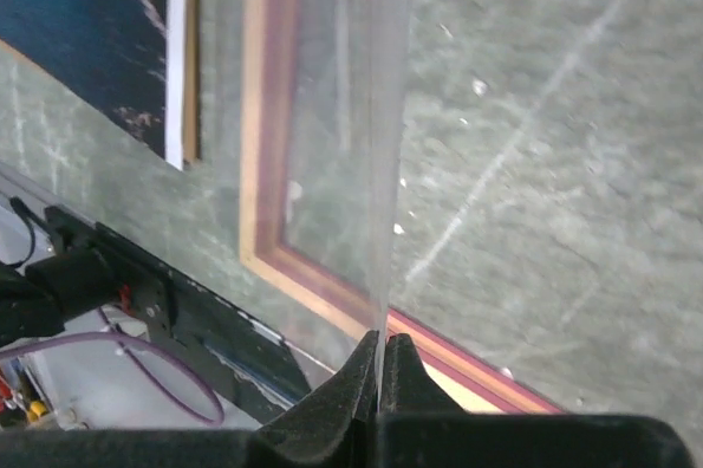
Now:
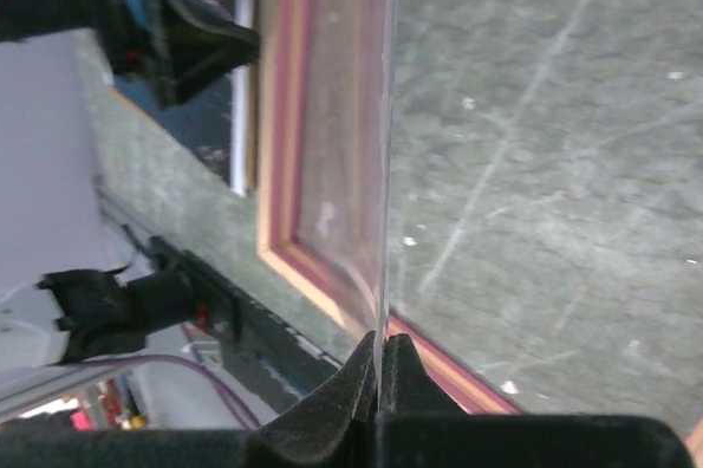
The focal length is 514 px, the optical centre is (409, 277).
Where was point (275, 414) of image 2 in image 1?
[226, 402]
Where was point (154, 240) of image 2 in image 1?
[52, 211]
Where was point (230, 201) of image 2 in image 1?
[162, 173]
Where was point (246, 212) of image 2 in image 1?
[182, 185]
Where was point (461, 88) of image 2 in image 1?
[471, 69]
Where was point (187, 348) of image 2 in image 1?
[105, 331]
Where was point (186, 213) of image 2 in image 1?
[95, 181]
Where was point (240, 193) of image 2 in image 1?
[176, 164]
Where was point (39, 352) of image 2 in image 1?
out of view
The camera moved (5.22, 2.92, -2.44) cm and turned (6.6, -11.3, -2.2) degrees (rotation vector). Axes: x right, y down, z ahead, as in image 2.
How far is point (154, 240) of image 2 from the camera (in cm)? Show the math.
Match in image 1: (52, 211)
Lens distortion: small
Without the rotation = (52, 211) rotated by (-6.6, 11.3, 2.2) degrees = (189, 264)
Shift in x = 189 - 154 = 35 px
Pixels from centre = 189 - 409 = -220 px
Depth = (focal length · move right - pixels from centre · move ahead) / shift = (514 · 5.22 - (-220) · (-2.44)) / 35 = (2683.08 - 536.8) / 35 = 2146.28 / 35 = 61.3 cm
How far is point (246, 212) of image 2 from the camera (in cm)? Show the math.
Match in image 1: (182, 185)
Lens distortion: small
Without the rotation = (182, 185) rotated by (-6.6, 11.3, 2.2) degrees = (299, 243)
Shift in x = 299 - 246 = 53 px
Pixels from centre = 299 - 409 = -110 px
Depth = (focal length · move right - pixels from centre · move ahead) / shift = (514 · 5.22 - (-110) · (-2.44)) / 53 = (2683.08 - 268.4) / 53 = 2414.68 / 53 = 45.6 cm
